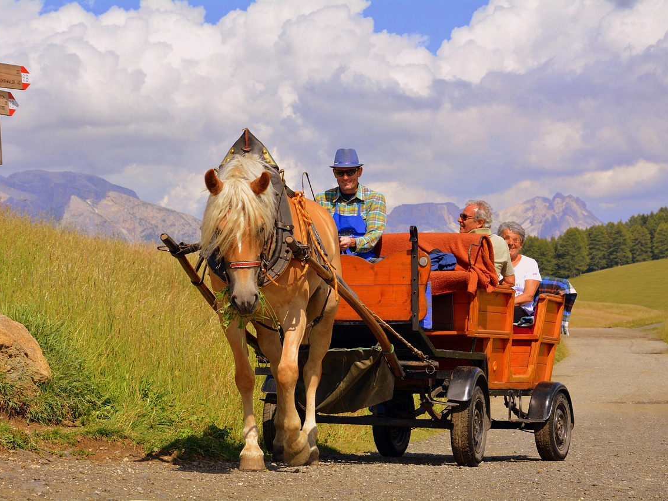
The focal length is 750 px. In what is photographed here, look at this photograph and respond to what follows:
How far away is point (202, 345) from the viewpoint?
8477mm

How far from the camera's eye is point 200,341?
28.2 ft

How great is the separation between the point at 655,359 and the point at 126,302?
18.1 meters

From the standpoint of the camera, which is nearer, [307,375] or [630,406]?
[307,375]

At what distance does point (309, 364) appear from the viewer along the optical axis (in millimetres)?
5939

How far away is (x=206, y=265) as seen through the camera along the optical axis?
16.4 ft

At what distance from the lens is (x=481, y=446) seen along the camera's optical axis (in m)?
6.43

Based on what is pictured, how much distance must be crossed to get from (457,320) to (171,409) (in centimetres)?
273

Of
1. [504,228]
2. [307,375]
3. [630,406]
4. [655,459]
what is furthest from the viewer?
[630,406]

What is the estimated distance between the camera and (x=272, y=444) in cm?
668

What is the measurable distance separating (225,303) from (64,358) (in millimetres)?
2255

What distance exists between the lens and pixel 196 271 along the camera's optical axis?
17.2 feet

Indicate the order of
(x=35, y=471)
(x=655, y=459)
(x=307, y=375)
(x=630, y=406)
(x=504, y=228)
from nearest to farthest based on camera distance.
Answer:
1. (x=35, y=471)
2. (x=307, y=375)
3. (x=655, y=459)
4. (x=504, y=228)
5. (x=630, y=406)

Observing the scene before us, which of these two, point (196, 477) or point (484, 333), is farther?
point (484, 333)

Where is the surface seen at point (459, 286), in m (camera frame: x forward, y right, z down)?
(6.28, 1.04, 0.30)

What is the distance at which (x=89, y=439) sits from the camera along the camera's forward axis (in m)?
5.71

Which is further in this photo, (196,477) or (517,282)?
(517,282)

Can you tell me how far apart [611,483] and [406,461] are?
1985mm

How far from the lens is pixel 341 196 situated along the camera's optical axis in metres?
6.97

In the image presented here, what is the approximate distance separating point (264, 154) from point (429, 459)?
365 centimetres

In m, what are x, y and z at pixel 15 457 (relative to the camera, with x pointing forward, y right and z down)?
(4.91, -2.08, 1.35)

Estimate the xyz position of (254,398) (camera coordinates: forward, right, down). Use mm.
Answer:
(8885, -942, 1745)

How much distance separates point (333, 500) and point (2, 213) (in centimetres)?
880
